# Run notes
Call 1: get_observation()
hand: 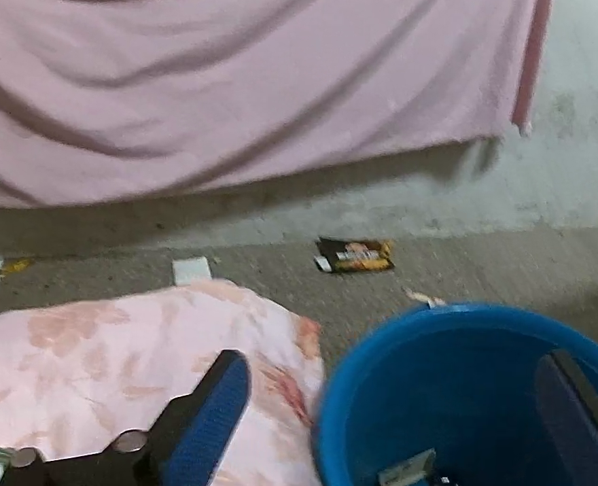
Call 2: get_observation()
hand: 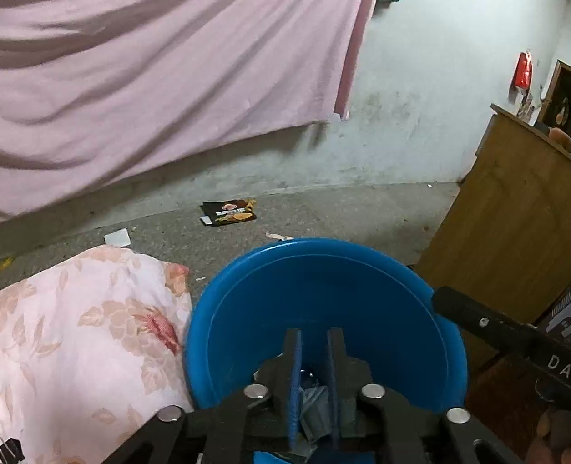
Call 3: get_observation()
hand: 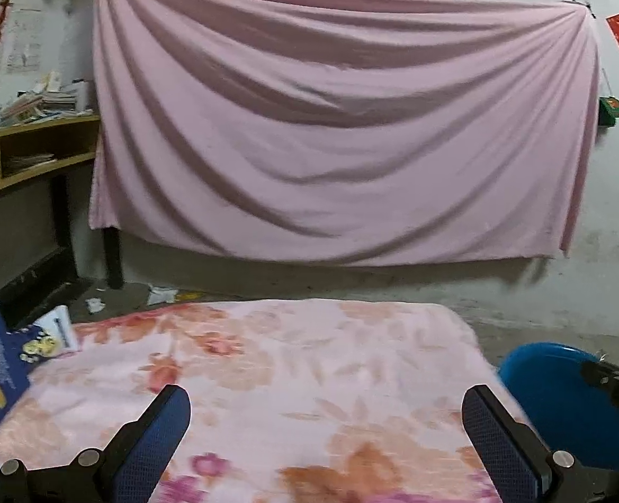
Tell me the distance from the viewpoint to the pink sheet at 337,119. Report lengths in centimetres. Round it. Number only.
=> 94
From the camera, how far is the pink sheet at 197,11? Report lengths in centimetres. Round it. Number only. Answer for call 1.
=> 78
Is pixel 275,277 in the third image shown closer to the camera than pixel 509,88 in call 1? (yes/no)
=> no
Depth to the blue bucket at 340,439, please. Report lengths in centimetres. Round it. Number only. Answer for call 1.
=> 26
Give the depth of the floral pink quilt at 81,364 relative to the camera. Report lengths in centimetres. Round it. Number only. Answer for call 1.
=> 22
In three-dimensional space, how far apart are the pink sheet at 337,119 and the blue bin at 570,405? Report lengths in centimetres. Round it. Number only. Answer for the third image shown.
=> 93
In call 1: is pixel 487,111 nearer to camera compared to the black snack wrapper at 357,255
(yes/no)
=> yes
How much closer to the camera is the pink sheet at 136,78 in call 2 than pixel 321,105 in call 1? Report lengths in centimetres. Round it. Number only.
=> 26
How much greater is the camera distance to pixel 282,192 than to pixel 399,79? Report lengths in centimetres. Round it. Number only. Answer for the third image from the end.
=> 21
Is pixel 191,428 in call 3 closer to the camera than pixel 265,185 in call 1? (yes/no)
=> yes
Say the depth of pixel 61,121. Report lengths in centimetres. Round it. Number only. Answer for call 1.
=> 78
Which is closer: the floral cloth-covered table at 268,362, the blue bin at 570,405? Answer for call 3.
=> floral cloth-covered table
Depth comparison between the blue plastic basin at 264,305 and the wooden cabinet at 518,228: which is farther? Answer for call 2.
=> wooden cabinet
